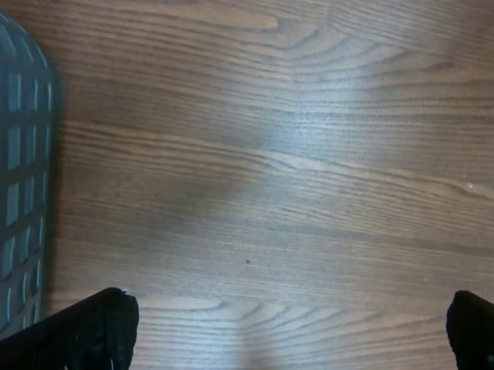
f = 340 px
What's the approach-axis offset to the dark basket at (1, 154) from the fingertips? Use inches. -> 5 inches
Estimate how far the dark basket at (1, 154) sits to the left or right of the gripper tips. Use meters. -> 0.17 meters left
